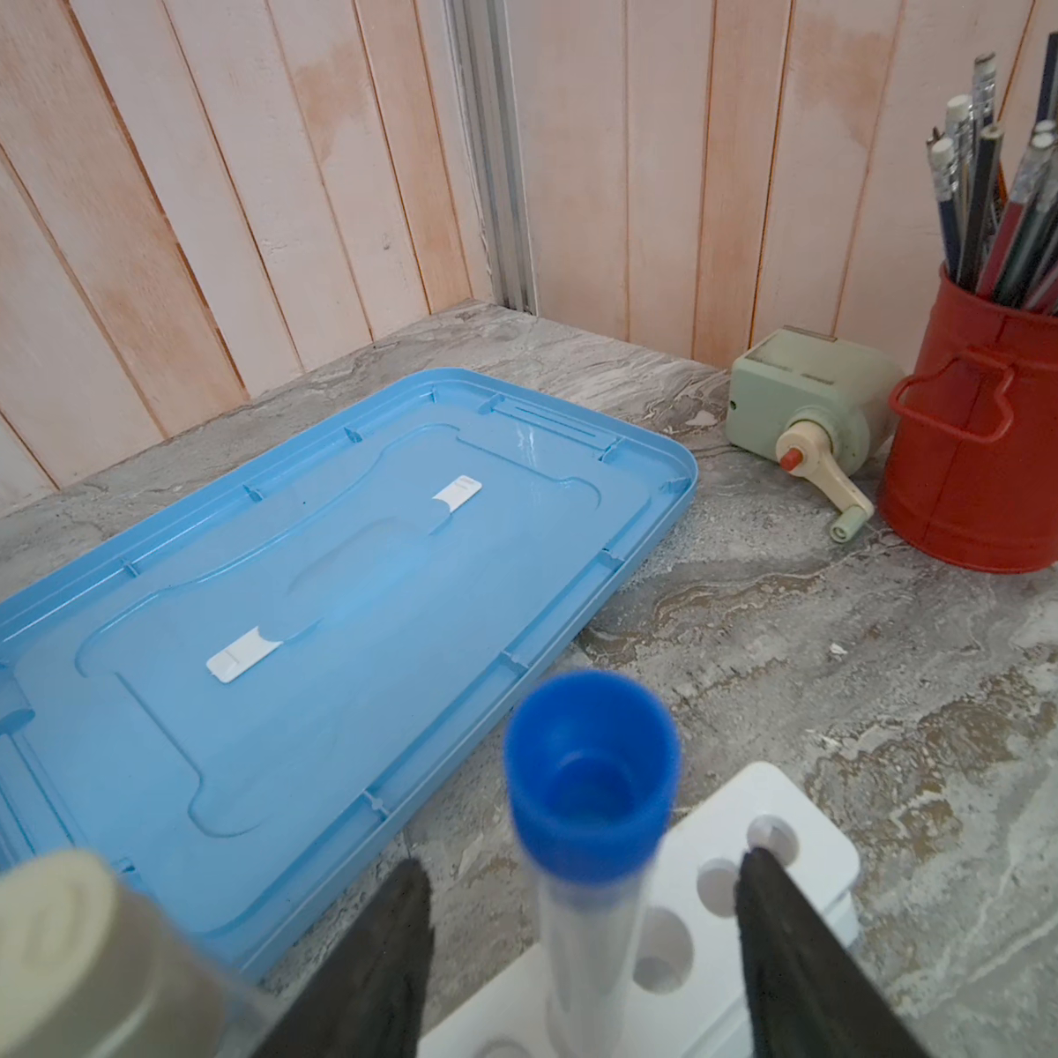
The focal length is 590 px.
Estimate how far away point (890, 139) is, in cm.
38.1
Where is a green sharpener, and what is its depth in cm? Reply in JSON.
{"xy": [808, 403], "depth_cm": 32.5}
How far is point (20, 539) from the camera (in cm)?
36.3
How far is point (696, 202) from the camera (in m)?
0.48
